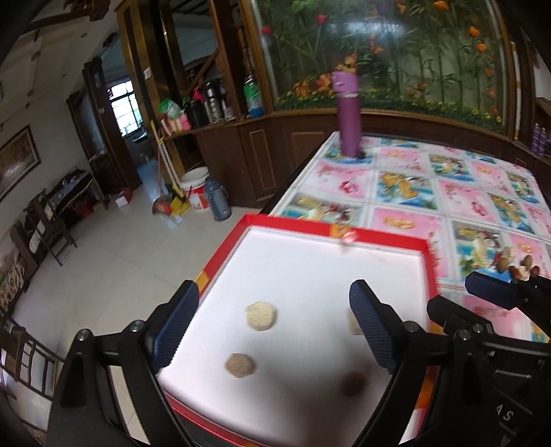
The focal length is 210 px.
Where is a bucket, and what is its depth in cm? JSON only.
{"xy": [192, 183], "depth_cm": 171.0}
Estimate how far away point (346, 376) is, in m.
0.146
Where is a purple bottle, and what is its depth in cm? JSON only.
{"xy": [345, 83], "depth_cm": 38.3}
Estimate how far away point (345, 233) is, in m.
0.253
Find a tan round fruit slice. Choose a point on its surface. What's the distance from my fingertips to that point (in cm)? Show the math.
Where the fingertips would meet: at (272, 281), depth ≈ 13.1 cm
Tan round fruit slice: at (261, 314), depth ≈ 19.4 cm
Ahead = object depth − fingertip depth = 19.4 − 13.1 = 6.3 cm
Right of the fingertips ≈ -1.1 cm
Down from the fingertips ≈ 5.1 cm
Distance = √(ahead² + right² + down²) = √(6.3² + (-1.1)² + 5.1²) = 8.2 cm
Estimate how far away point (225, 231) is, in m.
1.591
